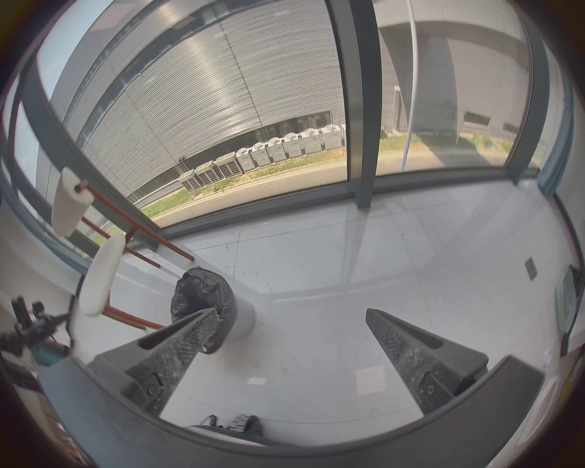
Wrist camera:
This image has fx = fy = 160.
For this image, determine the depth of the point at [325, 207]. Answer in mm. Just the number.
794
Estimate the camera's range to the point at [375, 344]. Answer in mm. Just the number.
432
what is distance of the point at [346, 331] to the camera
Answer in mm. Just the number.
483
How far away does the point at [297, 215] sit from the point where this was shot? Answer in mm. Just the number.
813
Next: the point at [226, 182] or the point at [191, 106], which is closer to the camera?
point at [191, 106]
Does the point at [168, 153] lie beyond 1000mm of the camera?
No.
